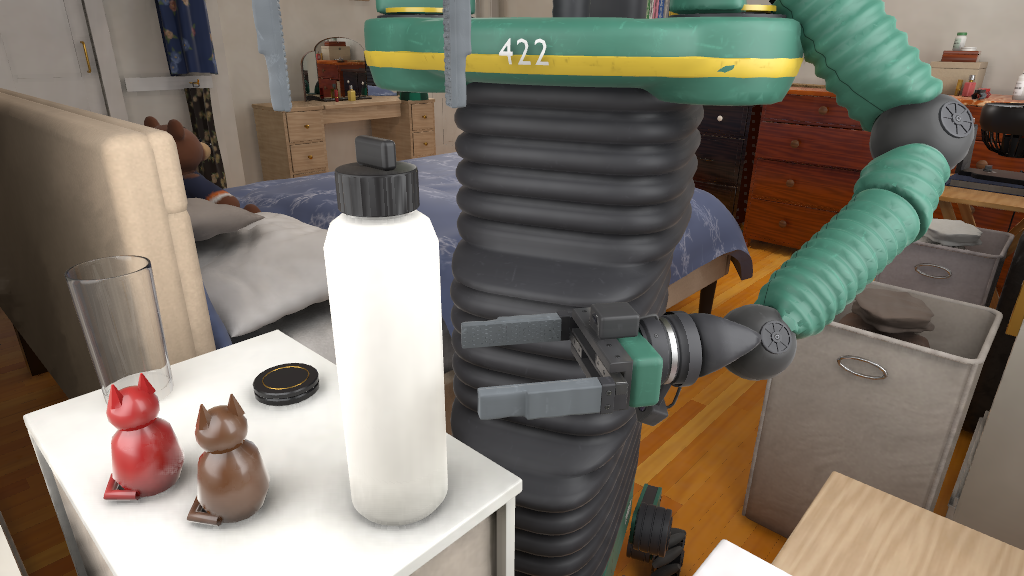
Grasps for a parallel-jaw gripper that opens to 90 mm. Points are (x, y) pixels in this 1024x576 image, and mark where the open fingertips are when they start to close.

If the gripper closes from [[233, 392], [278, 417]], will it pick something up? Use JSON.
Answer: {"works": false, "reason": "slips"}

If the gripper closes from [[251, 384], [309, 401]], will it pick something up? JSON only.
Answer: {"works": true}

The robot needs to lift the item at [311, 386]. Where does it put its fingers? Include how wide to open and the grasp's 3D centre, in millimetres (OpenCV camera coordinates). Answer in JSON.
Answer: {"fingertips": [[246, 395], [326, 380]], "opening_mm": 90, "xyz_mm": [-269, 120, 730]}

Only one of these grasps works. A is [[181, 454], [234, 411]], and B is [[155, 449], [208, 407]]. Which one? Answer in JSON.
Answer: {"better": "A", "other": "misses"}

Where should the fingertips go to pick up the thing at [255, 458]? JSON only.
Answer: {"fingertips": [[173, 447], [267, 418]]}

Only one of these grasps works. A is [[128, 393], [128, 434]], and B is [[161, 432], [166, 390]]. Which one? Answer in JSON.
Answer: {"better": "A", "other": "slips"}

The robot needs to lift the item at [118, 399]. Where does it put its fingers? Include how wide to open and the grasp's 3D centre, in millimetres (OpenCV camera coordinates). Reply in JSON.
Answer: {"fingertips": [[109, 436], [161, 386]], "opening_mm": 80, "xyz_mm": [-337, 110, 548]}

